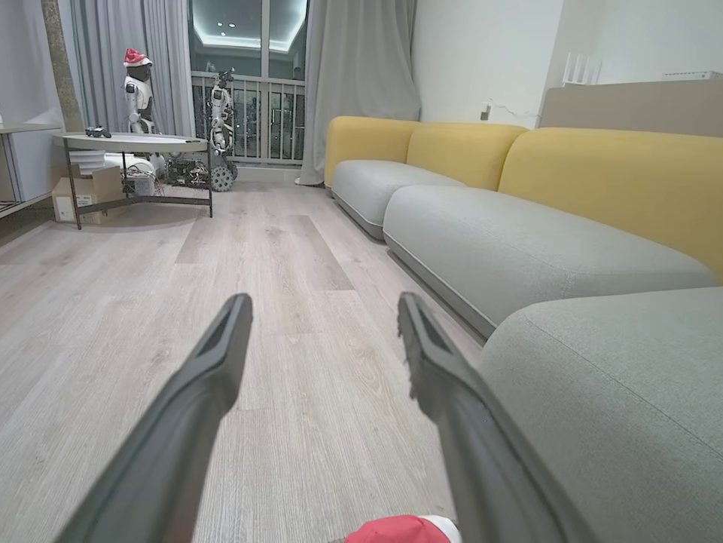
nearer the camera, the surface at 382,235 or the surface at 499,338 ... surface at 499,338
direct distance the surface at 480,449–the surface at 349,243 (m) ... 1.91
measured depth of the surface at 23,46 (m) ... 1.92
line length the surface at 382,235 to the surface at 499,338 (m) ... 1.34
